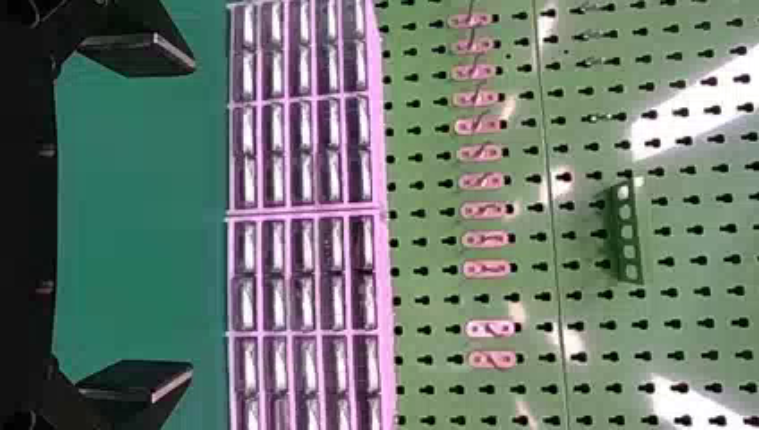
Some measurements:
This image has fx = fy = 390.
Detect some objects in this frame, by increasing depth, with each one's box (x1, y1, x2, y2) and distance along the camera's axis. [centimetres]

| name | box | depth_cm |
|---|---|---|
| pink storage rack | [227, 0, 396, 430] | 52.1 |
| green pegboard holder | [607, 177, 650, 285] | 59.2 |
| pink pegboard hook | [469, 351, 517, 371] | 63.6 |
| pink pegboard hook | [465, 319, 516, 339] | 64.1 |
| green metal pegboard | [376, 0, 759, 430] | 64.4 |
| pink pegboard hook | [464, 260, 512, 280] | 65.6 |
| pink pegboard hook | [462, 229, 512, 249] | 65.9 |
| pink pegboard hook | [462, 202, 512, 220] | 66.7 |
| pink pegboard hook | [458, 172, 507, 190] | 66.8 |
| pink pegboard hook | [456, 143, 501, 163] | 67.3 |
| pink pegboard hook | [455, 115, 507, 136] | 67.9 |
| pink pegboard hook | [453, 91, 499, 108] | 68.6 |
| pink pegboard hook | [453, 64, 498, 81] | 69.0 |
| pink pegboard hook | [453, 38, 496, 56] | 69.2 |
| pink pegboard hook | [448, 13, 494, 29] | 69.9 |

